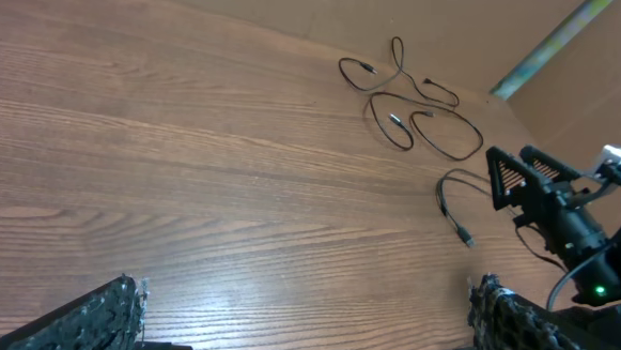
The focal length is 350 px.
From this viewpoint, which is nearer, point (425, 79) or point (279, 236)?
point (279, 236)

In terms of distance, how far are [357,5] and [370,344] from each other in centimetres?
73.5

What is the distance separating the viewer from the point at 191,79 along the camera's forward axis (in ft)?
2.05

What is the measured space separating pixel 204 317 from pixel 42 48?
483 mm

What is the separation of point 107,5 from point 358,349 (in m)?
0.73

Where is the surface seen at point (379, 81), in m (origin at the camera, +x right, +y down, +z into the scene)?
(0.180, -0.241, 0.897)

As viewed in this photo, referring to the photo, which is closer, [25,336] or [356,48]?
[25,336]

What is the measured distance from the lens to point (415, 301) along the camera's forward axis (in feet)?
1.75

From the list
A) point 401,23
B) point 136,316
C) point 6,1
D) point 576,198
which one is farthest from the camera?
point 401,23

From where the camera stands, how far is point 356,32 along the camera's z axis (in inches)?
34.95

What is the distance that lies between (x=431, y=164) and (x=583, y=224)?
14.71 inches

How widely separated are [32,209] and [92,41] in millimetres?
330

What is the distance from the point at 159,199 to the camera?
0.47 meters

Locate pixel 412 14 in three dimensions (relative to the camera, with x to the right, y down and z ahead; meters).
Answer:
(0.257, -0.406, 0.873)

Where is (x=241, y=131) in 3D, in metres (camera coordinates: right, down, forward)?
(-0.119, -0.075, 0.598)

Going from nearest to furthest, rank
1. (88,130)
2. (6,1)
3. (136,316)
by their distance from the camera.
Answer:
(136,316) → (88,130) → (6,1)

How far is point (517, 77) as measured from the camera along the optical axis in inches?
44.07

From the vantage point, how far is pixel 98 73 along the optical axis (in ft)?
1.80

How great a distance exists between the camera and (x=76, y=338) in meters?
0.07

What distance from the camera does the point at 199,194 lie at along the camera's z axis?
493mm

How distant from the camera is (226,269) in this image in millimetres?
446

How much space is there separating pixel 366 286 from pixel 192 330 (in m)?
0.25

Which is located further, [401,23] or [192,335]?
[401,23]
